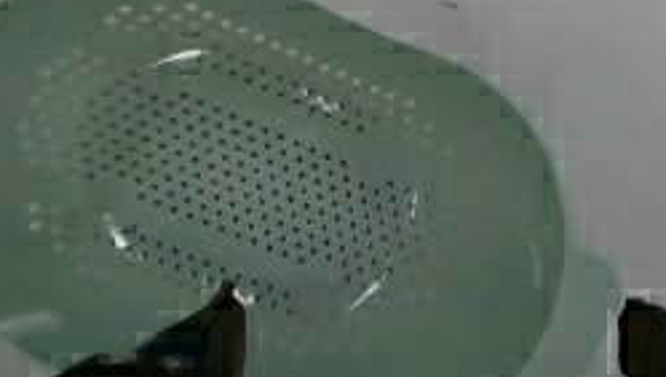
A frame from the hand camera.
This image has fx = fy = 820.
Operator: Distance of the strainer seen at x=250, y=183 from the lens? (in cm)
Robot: 25.0 centimeters
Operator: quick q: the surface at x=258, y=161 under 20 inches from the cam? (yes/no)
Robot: yes
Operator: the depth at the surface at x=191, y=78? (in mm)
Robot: 247 millimeters
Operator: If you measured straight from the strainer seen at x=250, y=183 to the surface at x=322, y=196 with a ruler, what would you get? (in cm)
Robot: 2.3 centimeters
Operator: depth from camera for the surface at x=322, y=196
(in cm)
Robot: 25.4 centimeters
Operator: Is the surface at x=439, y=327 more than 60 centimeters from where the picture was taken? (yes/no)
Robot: no
